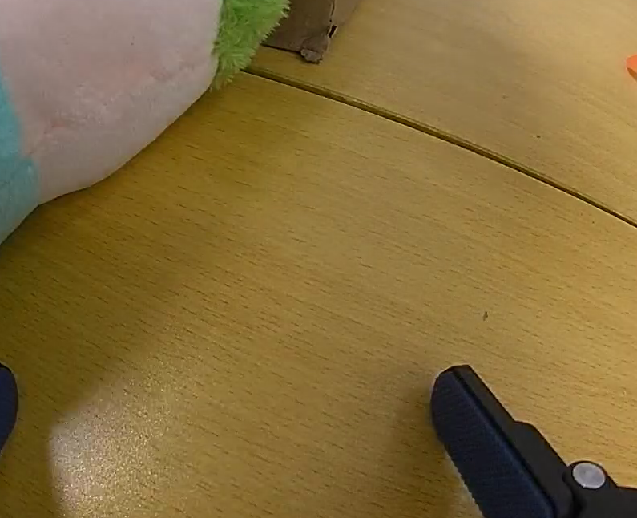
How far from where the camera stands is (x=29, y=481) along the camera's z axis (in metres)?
0.100

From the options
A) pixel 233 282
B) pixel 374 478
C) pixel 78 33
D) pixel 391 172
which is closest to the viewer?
pixel 78 33

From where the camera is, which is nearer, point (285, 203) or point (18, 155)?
point (18, 155)

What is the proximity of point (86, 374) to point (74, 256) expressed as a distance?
0.038m

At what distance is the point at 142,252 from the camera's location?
14.0 cm

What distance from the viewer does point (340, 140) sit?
0.584ft

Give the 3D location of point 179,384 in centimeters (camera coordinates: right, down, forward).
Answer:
(-3.5, 3.3, 12.2)

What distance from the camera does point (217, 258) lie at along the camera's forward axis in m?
0.144

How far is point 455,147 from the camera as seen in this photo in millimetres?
187

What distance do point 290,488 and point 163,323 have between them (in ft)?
0.182

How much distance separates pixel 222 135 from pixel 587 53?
239 mm

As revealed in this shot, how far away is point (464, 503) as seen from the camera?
118 mm

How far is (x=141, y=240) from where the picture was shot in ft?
0.467

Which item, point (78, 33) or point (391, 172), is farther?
point (391, 172)

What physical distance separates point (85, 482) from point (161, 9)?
121 mm

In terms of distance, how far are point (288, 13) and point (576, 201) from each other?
14.2 centimetres

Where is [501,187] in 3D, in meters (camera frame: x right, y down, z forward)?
(0.070, -0.026, 0.180)

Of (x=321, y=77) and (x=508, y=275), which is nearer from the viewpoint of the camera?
(x=508, y=275)

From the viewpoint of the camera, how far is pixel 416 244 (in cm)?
15.9

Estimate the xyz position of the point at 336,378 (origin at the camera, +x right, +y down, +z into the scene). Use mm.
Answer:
(5, 32, 131)

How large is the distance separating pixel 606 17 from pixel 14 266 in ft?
1.341

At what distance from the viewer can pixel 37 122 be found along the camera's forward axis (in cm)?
9.5

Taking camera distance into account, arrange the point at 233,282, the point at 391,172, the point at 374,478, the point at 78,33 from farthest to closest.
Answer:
the point at 391,172 > the point at 233,282 > the point at 374,478 > the point at 78,33
